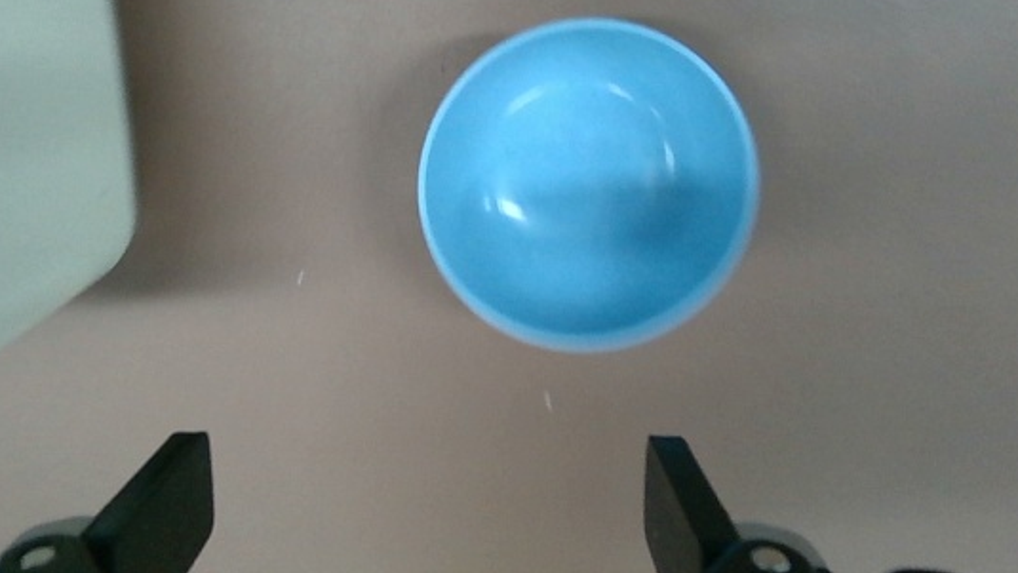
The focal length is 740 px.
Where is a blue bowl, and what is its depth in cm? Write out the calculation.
Location: (588, 174)
Opposite edges: (419, 185), (758, 185)
Size in pixels = 758 − 419 = 339 px
Actual size ≈ 13.9 cm
Depth = focal length × actual size ÷ size in pixels = 740 × 13.9 ÷ 339 = 30.3 cm
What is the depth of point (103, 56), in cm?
29.8
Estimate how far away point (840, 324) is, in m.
0.367
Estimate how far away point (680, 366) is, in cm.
37.5
